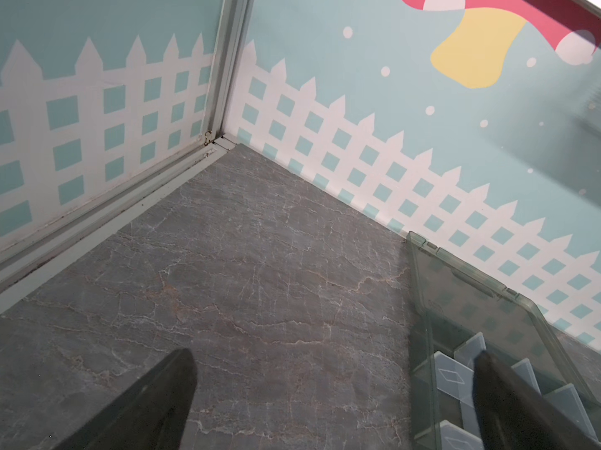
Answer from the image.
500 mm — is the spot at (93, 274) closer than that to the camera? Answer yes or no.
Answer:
yes
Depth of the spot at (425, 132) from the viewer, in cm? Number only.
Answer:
46.4
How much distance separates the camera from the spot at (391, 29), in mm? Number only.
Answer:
407
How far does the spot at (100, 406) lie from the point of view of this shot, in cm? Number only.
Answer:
23.6
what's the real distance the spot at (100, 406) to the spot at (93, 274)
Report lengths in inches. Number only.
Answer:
4.5
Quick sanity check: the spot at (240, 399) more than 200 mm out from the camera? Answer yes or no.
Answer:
yes
